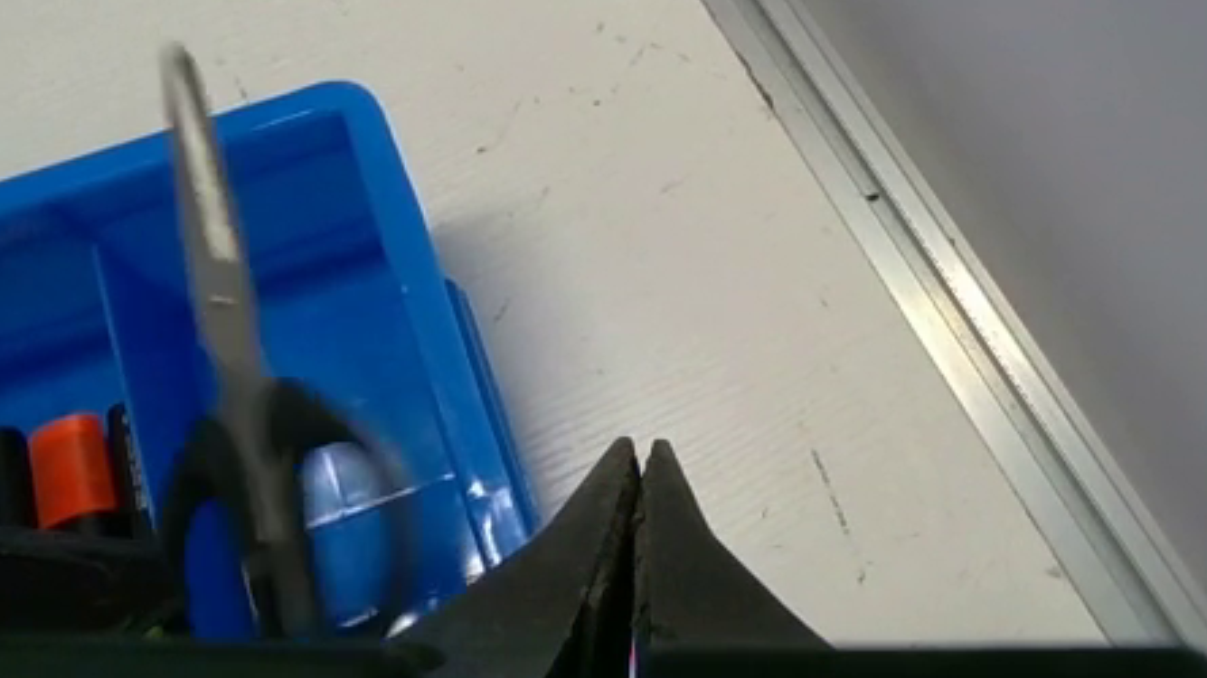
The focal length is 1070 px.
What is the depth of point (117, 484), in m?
0.326
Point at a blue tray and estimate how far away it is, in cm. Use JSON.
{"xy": [23, 299], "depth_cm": 31.5}
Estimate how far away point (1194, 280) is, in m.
0.312
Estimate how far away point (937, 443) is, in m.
0.351
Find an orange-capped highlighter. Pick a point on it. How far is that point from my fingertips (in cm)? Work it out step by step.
Where the fingertips would meet: at (639, 468), depth ≈ 14.9 cm
Orange-capped highlighter: at (71, 456), depth ≈ 32.3 cm
Forward = object depth - fingertip depth = 32.3 - 14.9 = 17.4 cm
Right of the fingertips ≈ -18.2 cm
Down from the fingertips ≈ 1.6 cm
Total distance = √(forward² + right² + down²) = √(17.4² + (-18.2)² + 1.6²) = 25.2 cm
